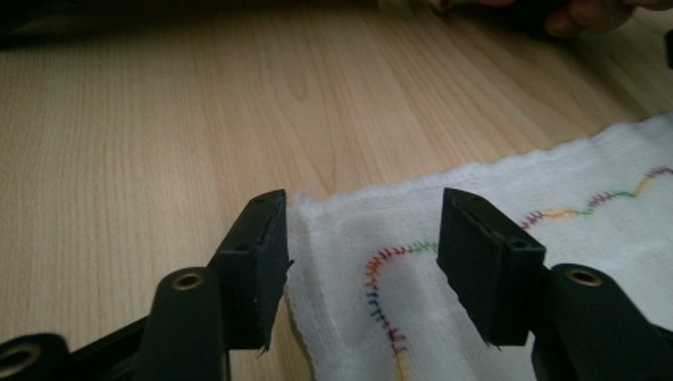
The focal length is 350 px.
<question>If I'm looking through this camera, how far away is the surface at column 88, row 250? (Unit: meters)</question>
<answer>0.117</answer>
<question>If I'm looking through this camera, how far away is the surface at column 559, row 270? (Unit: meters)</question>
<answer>0.066</answer>
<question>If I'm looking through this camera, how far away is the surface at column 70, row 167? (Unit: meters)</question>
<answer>0.131</answer>
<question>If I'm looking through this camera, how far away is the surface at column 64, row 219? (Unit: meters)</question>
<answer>0.121</answer>
